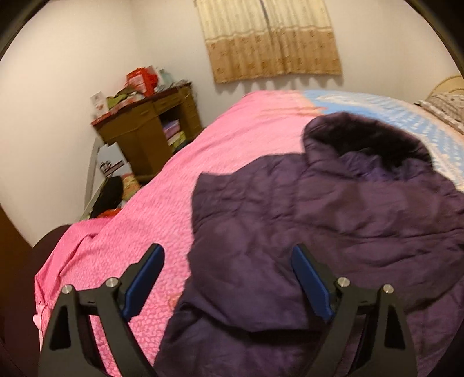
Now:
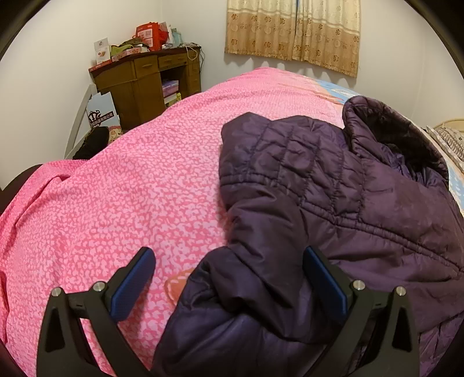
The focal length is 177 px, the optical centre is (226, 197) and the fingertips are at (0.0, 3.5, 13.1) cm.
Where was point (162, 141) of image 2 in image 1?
[161, 202]
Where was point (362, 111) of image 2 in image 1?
[321, 133]
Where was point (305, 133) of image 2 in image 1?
[262, 175]
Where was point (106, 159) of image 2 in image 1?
[123, 221]
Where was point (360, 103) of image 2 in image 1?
[317, 125]
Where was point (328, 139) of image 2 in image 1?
[286, 171]
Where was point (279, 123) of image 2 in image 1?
[239, 173]
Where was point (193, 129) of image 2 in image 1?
[183, 187]
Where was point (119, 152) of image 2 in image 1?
[131, 216]
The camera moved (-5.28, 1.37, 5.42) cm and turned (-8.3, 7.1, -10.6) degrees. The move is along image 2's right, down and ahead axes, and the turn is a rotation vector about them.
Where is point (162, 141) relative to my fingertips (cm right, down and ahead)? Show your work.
In image 1: (161, 202)
Lens distortion: small
Without the rotation = (161, 202) rotated by (8.3, -7.1, 10.6) degrees = (137, 161)
Disparity in x = 137 - 162 = -25 px
Pixels from centre = 137 - 226 = -89 px
Depth = (focal length * move right - pixels from centre * move ahead) / disparity = (177 * (-5.28) - (-89) * 5.42) / (-25) = (-934.56 - (-482.38)) / (-25) = -452.18 / (-25) = 18.1 cm
Right of the camera: about -7.1 cm
Down from the camera: about -6.2 cm
From the fingertips = (right, down, depth) - fingertips = (-7.1, -6.2, 18.1) - (0.0, 3.5, 13.1) = (-7.1, -9.7, 5.0) cm
Between the fingers? no
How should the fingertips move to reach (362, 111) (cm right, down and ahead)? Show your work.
In image 1: (321, 133)
Lens distortion: too large to triangulate
Depth by eye: about 15.3 cm
Right of the camera: about 17.2 cm
Down from the camera: about -10.8 cm
From the fingertips = (right, down, depth) - fingertips = (17.2, -10.8, 15.3) - (0.0, 3.5, 13.1) = (17.2, -14.3, 2.2) cm
Between the fingers? no
